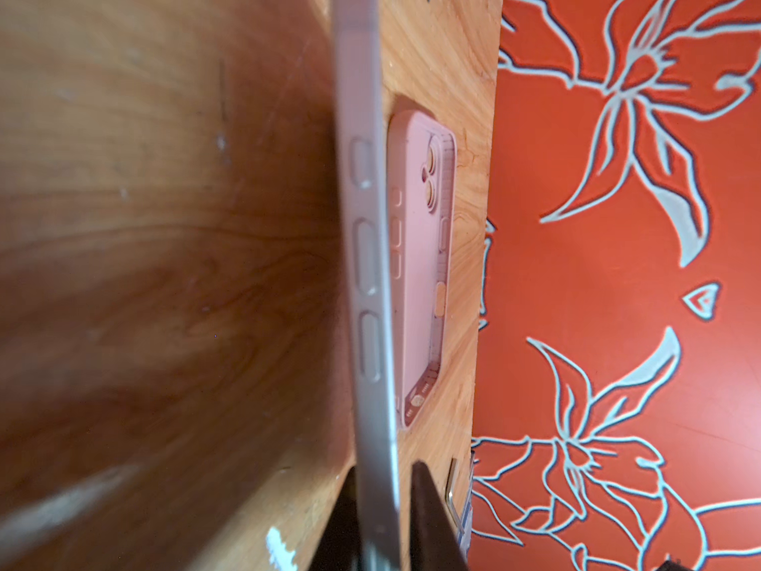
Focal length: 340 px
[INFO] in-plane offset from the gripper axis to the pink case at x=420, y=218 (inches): right: 0.9 and up: 1.5
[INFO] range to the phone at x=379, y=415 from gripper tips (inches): 1.7
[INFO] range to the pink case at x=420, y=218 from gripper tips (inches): 4.9
